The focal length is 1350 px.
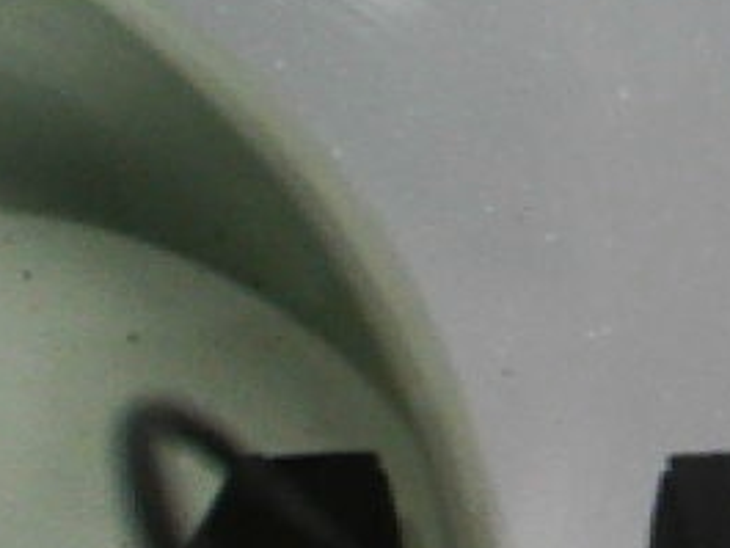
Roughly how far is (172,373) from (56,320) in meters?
0.014

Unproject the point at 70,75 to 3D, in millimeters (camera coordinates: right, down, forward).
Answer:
(-31, -21, 145)

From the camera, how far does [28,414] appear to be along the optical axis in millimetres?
161

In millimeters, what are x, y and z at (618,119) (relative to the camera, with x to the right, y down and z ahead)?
(28, -17, 147)

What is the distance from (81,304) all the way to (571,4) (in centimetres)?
6.4

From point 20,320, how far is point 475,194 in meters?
0.053

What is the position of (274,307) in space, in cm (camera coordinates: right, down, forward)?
(-1.0, 0.4, 15.3)

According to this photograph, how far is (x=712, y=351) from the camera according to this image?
0.487ft

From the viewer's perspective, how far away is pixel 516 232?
5.96 inches

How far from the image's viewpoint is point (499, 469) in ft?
0.512

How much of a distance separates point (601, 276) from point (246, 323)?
0.040m

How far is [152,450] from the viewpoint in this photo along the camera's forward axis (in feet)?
0.520

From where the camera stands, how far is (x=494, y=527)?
0.512ft

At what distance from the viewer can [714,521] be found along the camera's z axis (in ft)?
0.323

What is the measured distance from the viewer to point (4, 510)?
0.164 metres

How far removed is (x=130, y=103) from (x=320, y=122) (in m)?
0.021

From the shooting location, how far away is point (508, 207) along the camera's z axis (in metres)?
0.151
